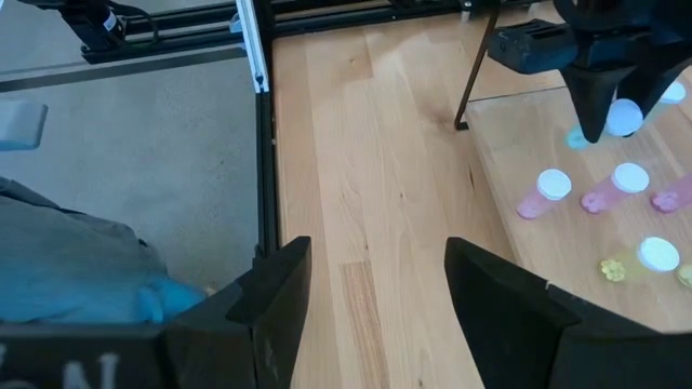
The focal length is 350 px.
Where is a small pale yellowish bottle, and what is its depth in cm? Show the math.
Location: (652, 258)
Endpoints: (635, 248), (644, 277)
Span in pixels = √((644 − 635)² + (277 − 248)²) = 30 px
Physical span ≈ 2.4 cm
Depth = focal length × physical span ÷ span in pixels = 350 × 2.4 ÷ 30 = 28.0 cm
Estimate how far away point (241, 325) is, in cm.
5.7
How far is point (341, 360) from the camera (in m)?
0.354
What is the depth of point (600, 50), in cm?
22.1
